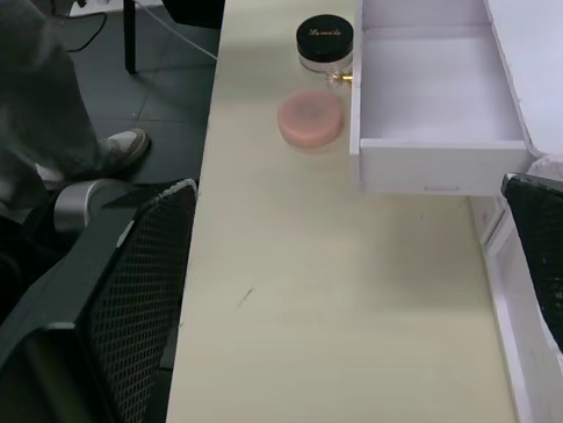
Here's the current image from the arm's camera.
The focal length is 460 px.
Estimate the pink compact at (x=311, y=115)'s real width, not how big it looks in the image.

2.0 inches.

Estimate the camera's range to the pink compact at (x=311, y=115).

14.5 inches.

